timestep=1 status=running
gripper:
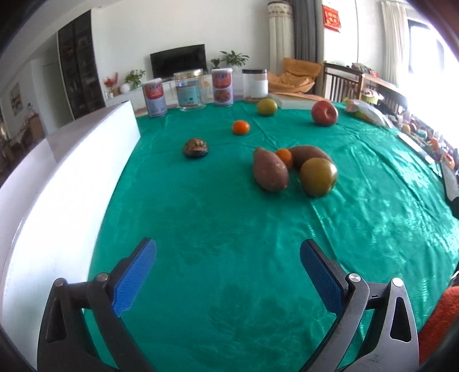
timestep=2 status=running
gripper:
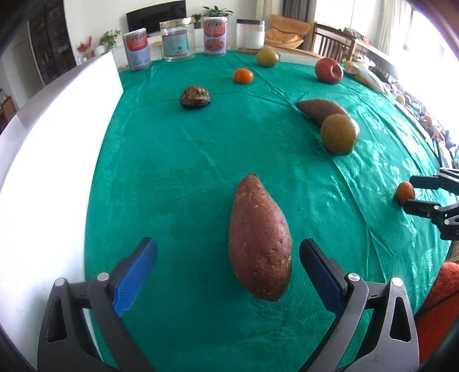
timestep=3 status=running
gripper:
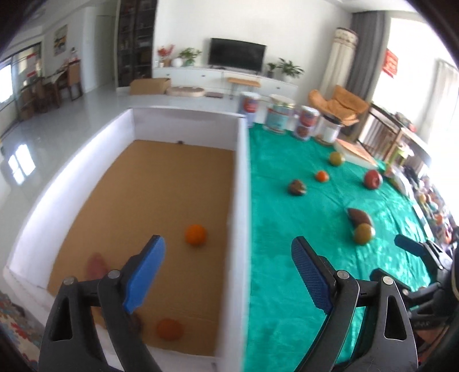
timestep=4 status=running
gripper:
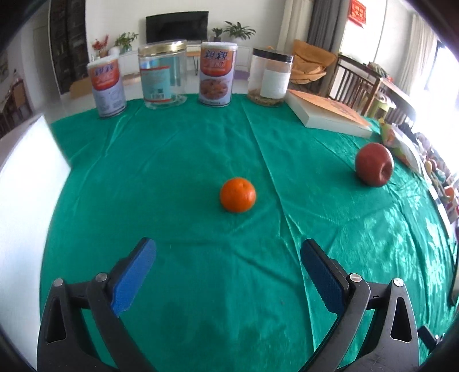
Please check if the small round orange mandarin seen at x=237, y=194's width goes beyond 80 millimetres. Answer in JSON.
{"answer": false}
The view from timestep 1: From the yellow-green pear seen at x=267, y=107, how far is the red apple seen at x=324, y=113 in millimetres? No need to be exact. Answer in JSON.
{"answer_mm": 145}
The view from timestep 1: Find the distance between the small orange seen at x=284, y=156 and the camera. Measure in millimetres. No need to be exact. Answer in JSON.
{"answer_mm": 229}
